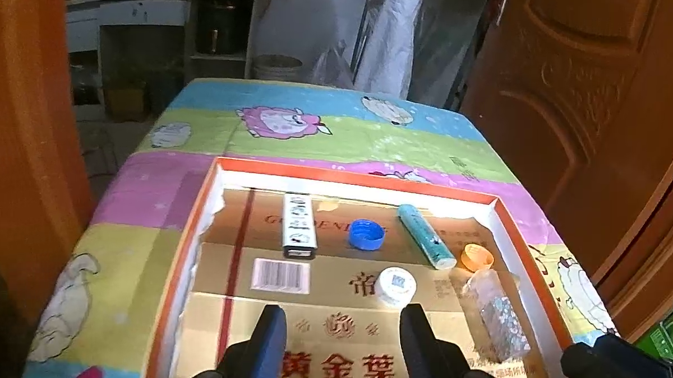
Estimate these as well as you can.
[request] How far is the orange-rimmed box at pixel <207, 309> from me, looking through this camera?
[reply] About 218 millimetres.
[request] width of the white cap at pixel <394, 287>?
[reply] About 30 millimetres.
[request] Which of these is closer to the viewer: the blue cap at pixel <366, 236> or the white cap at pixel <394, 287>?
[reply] The white cap.
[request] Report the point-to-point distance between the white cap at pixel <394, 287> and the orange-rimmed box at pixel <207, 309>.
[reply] About 135 millimetres.
